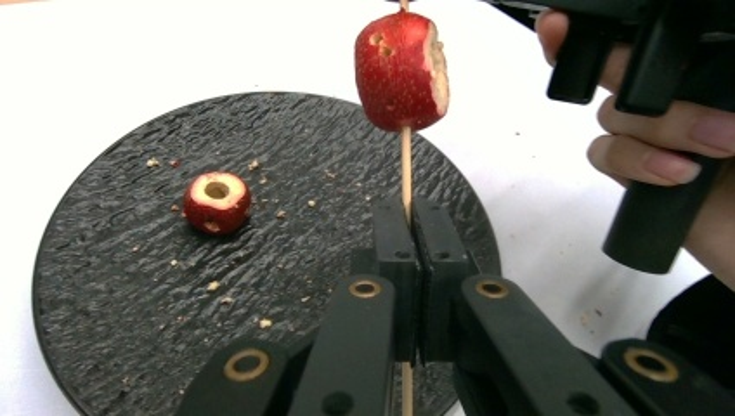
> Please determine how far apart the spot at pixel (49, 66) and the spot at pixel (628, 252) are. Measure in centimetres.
35.3 cm
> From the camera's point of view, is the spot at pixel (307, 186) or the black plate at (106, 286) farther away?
The spot at pixel (307, 186)
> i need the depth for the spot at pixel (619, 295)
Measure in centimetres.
22.2 cm
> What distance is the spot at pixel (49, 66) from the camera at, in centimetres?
25.1 cm
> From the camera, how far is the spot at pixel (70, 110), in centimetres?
23.1 cm
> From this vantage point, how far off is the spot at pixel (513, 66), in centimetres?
37.8 cm
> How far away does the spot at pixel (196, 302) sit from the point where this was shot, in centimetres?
16.2 cm
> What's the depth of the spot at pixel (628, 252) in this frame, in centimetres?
14.8 cm
